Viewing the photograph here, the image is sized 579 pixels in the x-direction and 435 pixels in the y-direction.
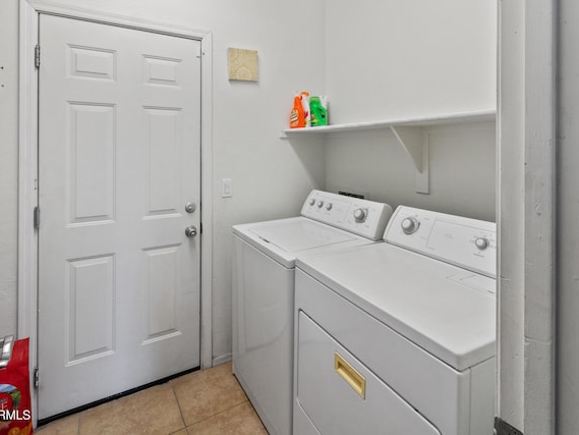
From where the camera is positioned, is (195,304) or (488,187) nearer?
(488,187)

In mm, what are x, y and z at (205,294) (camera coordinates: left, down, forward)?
(539, 493, 2130)

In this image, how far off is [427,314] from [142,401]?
1.73 meters

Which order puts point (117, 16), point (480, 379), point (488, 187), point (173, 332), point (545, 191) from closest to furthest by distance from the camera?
point (545, 191), point (480, 379), point (488, 187), point (117, 16), point (173, 332)

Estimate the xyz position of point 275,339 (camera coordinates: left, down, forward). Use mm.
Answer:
(66, 561, 1542)

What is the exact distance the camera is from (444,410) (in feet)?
2.56

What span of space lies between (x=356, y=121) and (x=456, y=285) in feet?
4.40

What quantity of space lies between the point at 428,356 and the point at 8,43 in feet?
6.97

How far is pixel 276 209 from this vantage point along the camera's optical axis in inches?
92.0

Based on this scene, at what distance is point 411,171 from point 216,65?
132 cm

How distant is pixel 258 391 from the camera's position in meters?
1.75

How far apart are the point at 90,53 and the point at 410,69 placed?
5.50 feet

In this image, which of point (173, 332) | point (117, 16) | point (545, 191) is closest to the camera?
point (545, 191)

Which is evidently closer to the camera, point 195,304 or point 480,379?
point 480,379

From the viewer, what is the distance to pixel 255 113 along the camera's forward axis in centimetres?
220

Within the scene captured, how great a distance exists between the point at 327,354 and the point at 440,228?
0.70 metres

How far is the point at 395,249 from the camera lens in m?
1.55

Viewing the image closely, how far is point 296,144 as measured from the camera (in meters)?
2.38

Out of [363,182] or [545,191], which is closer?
[545,191]

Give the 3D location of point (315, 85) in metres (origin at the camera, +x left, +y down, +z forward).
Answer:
(-0.19, -0.95, 2.40)

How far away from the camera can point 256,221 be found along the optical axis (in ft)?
7.48

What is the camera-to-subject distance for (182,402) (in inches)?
74.2

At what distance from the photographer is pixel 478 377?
78cm
